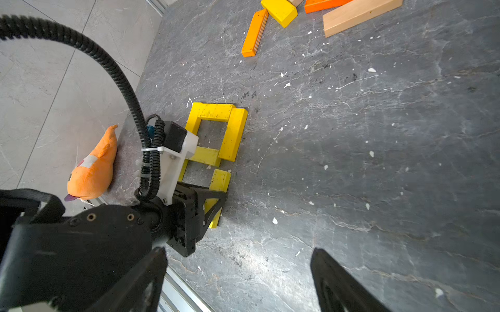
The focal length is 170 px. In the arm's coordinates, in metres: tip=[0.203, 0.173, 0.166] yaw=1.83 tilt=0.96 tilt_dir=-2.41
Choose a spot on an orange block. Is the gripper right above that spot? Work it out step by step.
Orange block: at (250, 46)
Going straight down, the gripper lands at: (309, 239)
Error right in the image: about -0.066 m
Error up in the image: about 0.321 m
Image right, in the arm's axes = (cos(yaw), sin(yaw)) = (cos(1.83), sin(1.83)) = (-0.256, 0.967)
Image up, in the arm's axes = (-sin(yaw), cos(yaw)) = (-0.967, -0.256)
Move = error right * image right + error up * image up = -0.066 * (-0.256, 0.967) + 0.321 * (-0.967, -0.256) = (-0.294, -0.146) m
Target = tip + move = (0.203, 0.173) + (-0.294, -0.146) = (-0.091, 0.027) m
Length of the move = sqrt((-0.294)^2 + (-0.146)^2) = 0.328 m
Lined up (within 0.02 m)? 0.328 >= 0.02, so no
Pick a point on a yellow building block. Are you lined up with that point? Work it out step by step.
Yellow building block: at (237, 121)
Going straight down, the gripper lands at: (309, 239)
Error right in the image: about -0.098 m
Error up in the image: about 0.176 m
Image right, in the arm's axes = (cos(yaw), sin(yaw)) = (cos(1.83), sin(1.83)) = (-0.256, 0.967)
Image up, in the arm's axes = (-sin(yaw), cos(yaw)) = (-0.967, -0.256)
Move = error right * image right + error up * image up = -0.098 * (-0.256, 0.967) + 0.176 * (-0.967, -0.256) = (-0.145, -0.140) m
Target = tip + move = (0.203, 0.173) + (-0.145, -0.140) = (0.058, 0.033) m
Length of the move = sqrt((-0.145)^2 + (-0.140)^2) = 0.202 m
Lined up (within 0.02 m)? 0.202 >= 0.02, so no
